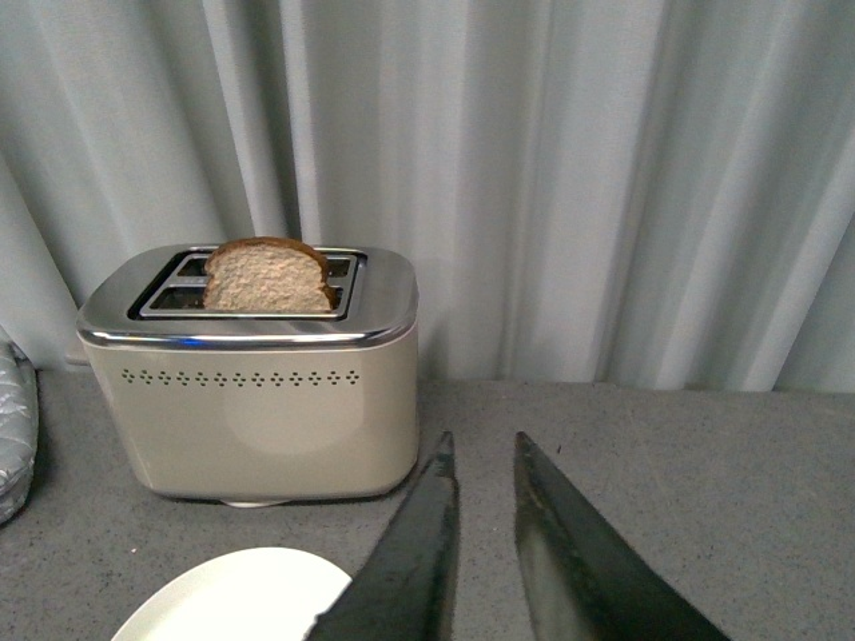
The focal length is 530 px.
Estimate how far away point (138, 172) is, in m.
0.48
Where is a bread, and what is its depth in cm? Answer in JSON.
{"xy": [259, 274], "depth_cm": 39.7}
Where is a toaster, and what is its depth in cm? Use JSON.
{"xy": [247, 407], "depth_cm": 39.1}
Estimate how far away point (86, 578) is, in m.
0.40
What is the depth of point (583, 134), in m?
0.48
